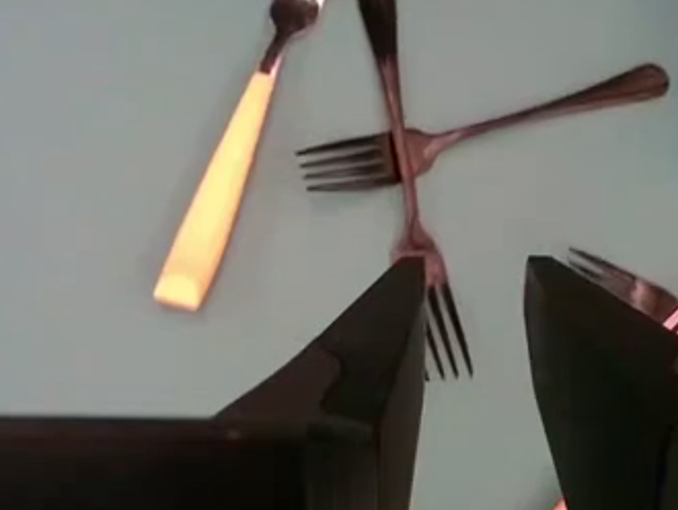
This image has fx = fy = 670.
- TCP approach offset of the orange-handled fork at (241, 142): 18.1 centimetres
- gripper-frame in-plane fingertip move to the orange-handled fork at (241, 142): left 8.5 centimetres / down 3.4 centimetres
